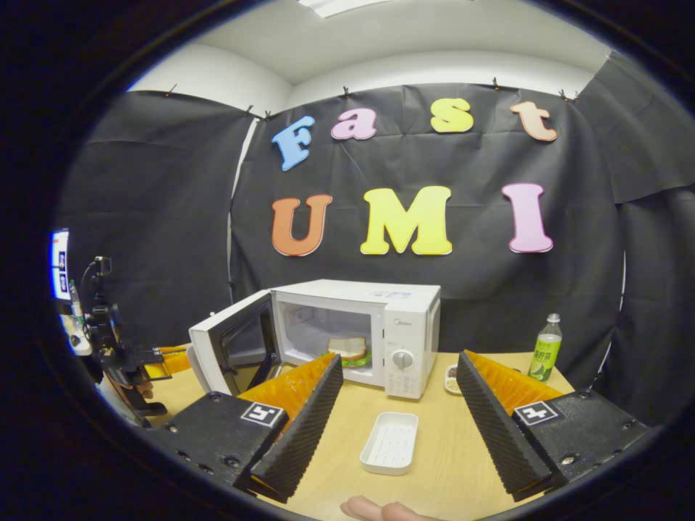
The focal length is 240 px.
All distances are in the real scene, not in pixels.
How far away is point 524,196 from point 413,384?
0.80 meters

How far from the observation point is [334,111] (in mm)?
1014

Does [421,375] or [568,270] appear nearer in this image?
[421,375]

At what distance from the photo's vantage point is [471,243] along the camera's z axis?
0.75m

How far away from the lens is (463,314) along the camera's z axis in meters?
0.74

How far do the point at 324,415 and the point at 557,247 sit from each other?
91.9 centimetres

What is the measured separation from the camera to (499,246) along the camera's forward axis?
0.69 m

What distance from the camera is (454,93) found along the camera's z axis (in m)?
0.76

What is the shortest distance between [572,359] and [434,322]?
28.62 inches

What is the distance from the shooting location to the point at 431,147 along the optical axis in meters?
0.82

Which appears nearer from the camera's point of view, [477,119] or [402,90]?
[477,119]

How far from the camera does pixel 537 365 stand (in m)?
0.35

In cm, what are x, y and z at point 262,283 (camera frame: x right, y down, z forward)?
(-42.6, 12.4, 110.1)

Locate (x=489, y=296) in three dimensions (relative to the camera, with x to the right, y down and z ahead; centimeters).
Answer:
(49.7, 14.5, 70.4)

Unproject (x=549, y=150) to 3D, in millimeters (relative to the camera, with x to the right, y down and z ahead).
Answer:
(797, -544, 581)

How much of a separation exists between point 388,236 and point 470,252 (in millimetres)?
321

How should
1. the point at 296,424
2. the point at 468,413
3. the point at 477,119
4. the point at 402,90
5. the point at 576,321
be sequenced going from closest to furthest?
the point at 296,424, the point at 468,413, the point at 576,321, the point at 477,119, the point at 402,90

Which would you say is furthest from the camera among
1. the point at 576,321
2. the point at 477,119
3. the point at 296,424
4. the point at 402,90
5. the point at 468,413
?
the point at 402,90

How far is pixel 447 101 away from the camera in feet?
2.54

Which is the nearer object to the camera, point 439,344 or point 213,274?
point 439,344

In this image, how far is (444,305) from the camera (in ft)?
2.55

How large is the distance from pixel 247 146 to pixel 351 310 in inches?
52.45

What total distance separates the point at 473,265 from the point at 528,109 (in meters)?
0.93
